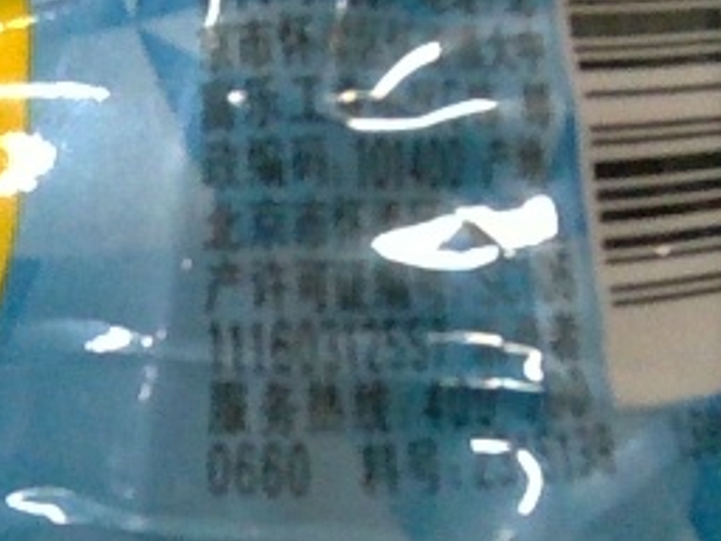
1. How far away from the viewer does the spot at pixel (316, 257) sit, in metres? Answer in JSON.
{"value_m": 0.064}
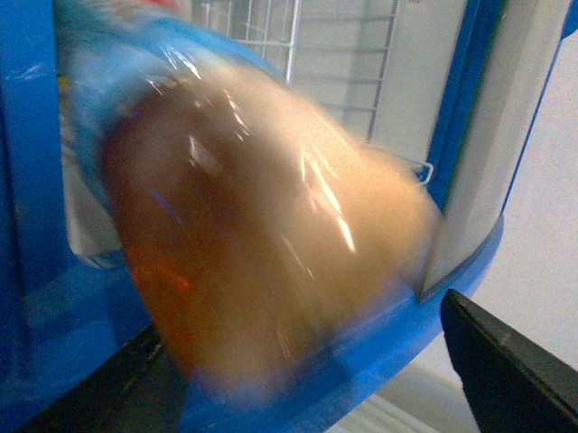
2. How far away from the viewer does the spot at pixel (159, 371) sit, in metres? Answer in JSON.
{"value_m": 0.078}
